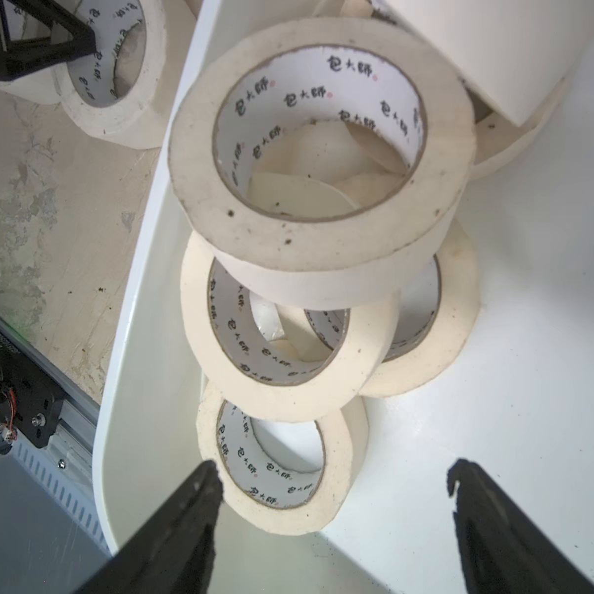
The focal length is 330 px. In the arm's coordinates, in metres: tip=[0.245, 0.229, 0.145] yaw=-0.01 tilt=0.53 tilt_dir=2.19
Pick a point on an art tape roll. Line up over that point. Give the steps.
Art tape roll: pixel (127, 120)
Where the gripper would land: (396, 384)
Gap right in the image ≈ -0.203 m
Gap up in the image ≈ 0.163 m
Image right, in the arm's axes = (cos(yaw), sin(yaw)) = (cos(-0.01), sin(-0.01)) = (1.000, -0.010)
Image up, in the arm's axes = (-sin(yaw), cos(yaw)) = (0.010, 1.000)
Move = gap right * image right + gap up * image up = -0.203 * (1.000, -0.010) + 0.163 * (0.010, 1.000) = (-0.201, 0.165) m
Goal = tip + move = (0.245, 0.229) + (-0.201, 0.165) = (0.044, 0.394) m
Length of the move = sqrt((-0.201)^2 + 0.165^2) = 0.260 m
Lined up to begin with (within 0.02 m)? 0.260 >= 0.02, so no
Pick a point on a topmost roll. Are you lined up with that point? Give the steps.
Topmost roll: pixel (316, 69)
Where the gripper would land: (396, 384)
Gap right in the image ≈ -0.031 m
Gap up in the image ≈ 0.142 m
Image right, in the arm's axes = (cos(yaw), sin(yaw)) = (cos(-0.01), sin(-0.01)) = (1.000, -0.010)
Image up, in the arm's axes = (-sin(yaw), cos(yaw)) = (0.010, 1.000)
Move = gap right * image right + gap up * image up = -0.031 * (1.000, -0.010) + 0.142 * (0.010, 1.000) = (-0.030, 0.142) m
Goal = tip + move = (0.245, 0.229) + (-0.030, 0.142) = (0.215, 0.371) m
Length of the move = sqrt((-0.030)^2 + 0.142^2) = 0.145 m
Lined up (within 0.02 m)? 0.145 >= 0.02, so no
